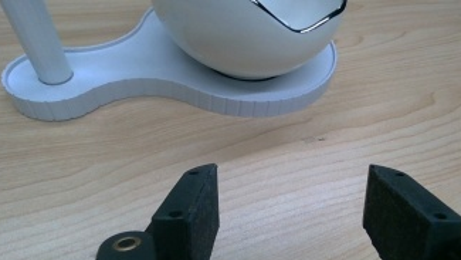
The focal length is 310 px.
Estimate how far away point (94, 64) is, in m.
0.215
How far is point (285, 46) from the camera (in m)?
0.181
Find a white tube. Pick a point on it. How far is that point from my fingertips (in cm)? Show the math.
Where the fingertips would meet: pixel (288, 191), depth ≈ 11.4 cm
White tube: pixel (27, 13), depth ≈ 16.4 cm
Forward = object depth - fingertip depth = 16.4 - 11.4 = 5.0 cm
Right of the fingertips ≈ -13.6 cm
Down from the fingertips ≈ -9.2 cm
Distance = √(forward² + right² + down²) = √(5.0² + (-13.6)² + (-9.2)²) = 17.2 cm
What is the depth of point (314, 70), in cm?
25.4
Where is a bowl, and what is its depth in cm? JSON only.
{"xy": [253, 39], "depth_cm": 17.3}
